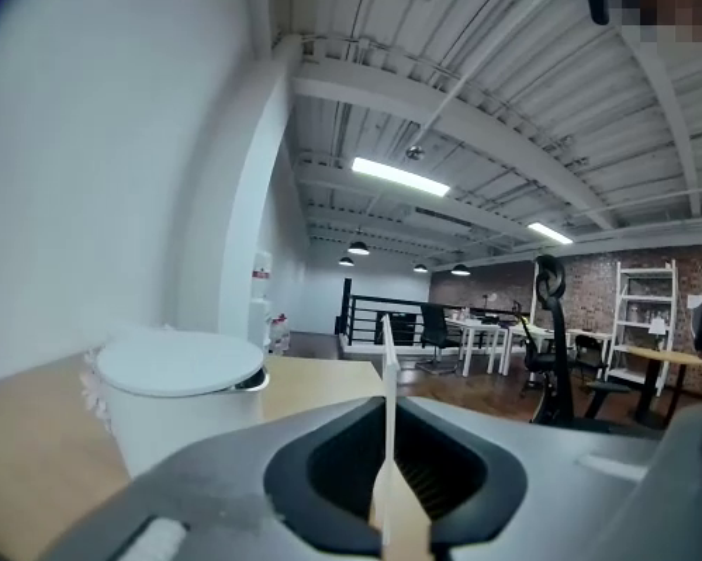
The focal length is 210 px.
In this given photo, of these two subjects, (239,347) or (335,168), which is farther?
(335,168)

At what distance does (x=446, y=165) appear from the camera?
2417mm

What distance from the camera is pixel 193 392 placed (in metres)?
0.102

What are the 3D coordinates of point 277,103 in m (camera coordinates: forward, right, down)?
(1.204, -0.532, -1.211)

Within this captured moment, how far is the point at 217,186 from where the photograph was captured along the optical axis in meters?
0.975

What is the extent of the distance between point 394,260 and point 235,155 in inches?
143.57

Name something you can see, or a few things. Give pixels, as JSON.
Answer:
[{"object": "card", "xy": [391, 419]}]

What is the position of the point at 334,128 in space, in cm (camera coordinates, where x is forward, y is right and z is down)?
(220.9, -23.6, -178.1)

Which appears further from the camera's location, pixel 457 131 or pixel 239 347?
pixel 457 131

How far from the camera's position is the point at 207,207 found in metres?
0.960

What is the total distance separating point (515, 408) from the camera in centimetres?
149.0

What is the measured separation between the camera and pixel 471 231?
12.262 ft

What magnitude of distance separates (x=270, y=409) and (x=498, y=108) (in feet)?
8.503

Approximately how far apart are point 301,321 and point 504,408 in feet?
11.542

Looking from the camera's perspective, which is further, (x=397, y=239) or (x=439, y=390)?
(x=397, y=239)

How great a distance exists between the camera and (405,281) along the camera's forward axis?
14.080 ft

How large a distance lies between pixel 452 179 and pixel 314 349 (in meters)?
3.222

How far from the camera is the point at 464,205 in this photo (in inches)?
127.08
